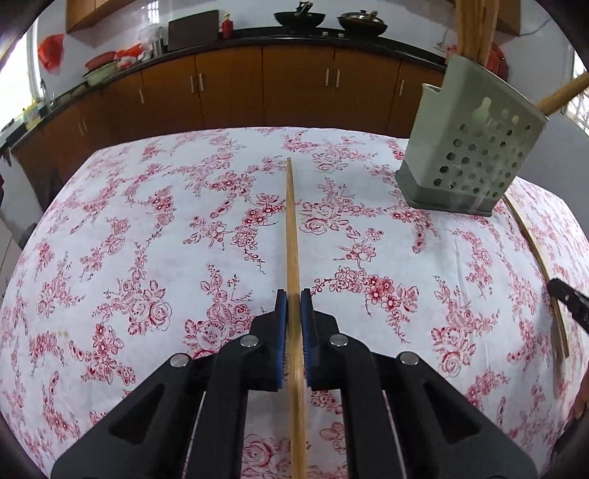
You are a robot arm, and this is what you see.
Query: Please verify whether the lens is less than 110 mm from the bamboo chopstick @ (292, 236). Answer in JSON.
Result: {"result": false}
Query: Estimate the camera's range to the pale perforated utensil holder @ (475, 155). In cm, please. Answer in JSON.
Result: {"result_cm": 13.8}
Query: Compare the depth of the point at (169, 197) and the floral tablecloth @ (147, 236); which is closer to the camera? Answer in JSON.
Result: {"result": "floral tablecloth @ (147, 236)"}
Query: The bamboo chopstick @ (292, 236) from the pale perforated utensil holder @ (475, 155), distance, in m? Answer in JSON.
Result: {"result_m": 0.172}
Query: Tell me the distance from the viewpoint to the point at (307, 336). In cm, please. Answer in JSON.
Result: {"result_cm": 7.8}
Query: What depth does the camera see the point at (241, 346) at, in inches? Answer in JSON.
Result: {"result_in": 2.8}
